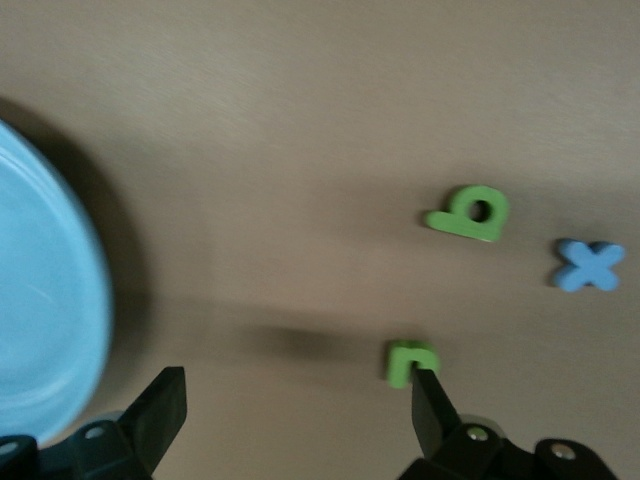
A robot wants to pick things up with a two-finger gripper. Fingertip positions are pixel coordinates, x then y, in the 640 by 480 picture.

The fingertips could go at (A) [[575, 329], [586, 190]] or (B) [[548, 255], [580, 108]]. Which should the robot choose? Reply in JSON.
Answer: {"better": "A", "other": "slips"}

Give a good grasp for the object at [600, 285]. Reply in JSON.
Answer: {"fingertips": [[549, 332], [623, 190]]}

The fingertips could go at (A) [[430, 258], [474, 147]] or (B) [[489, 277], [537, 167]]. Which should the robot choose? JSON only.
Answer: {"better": "A", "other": "slips"}

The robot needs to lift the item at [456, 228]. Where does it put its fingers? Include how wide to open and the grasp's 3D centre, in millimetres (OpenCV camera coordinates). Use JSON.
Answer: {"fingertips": [[450, 255], [479, 158]], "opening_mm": 46, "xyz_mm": [66, -17, 180]}

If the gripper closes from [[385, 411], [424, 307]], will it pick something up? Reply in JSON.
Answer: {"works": true}

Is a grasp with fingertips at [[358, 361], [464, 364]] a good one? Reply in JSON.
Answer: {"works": true}

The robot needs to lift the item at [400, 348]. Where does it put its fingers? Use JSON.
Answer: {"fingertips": [[360, 371], [458, 341]]}

